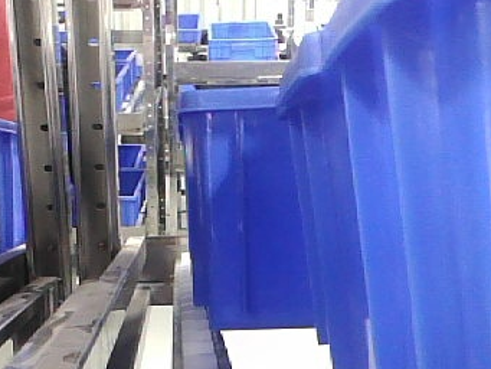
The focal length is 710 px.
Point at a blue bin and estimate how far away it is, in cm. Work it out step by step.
Pixel: (244, 209)
Endpoints: (234, 88), (256, 327)
Size in pixels = √((256 - 234)² + (327 - 88)²) = 240 px
True size ≈ 18.5 cm
Depth = focal length · true size / size in pixels = 710 · 18.5 / 240 = 54.7 cm
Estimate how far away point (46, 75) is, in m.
0.84
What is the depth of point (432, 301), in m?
0.19
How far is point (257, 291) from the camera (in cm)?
54.5
